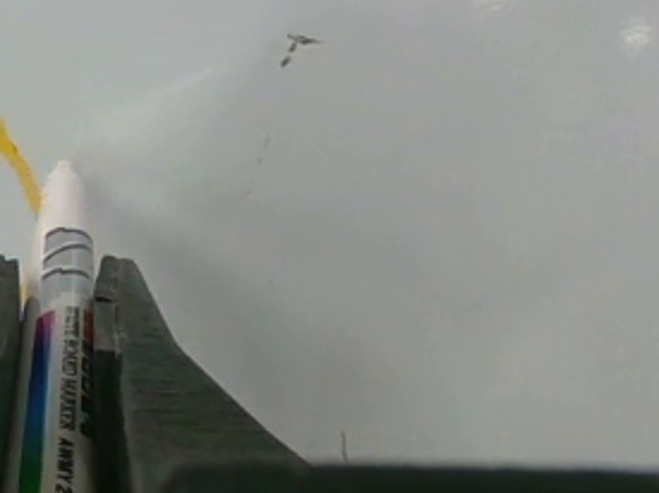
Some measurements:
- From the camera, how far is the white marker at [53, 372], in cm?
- ~11.2 centimetres
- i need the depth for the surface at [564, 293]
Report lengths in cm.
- ~19.3 centimetres
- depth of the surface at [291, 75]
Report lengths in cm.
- ~18.4 centimetres
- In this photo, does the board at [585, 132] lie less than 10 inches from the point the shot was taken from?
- yes
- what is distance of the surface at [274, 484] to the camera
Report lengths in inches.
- ~1.4 inches
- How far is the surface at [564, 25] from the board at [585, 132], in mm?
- ~18 millimetres
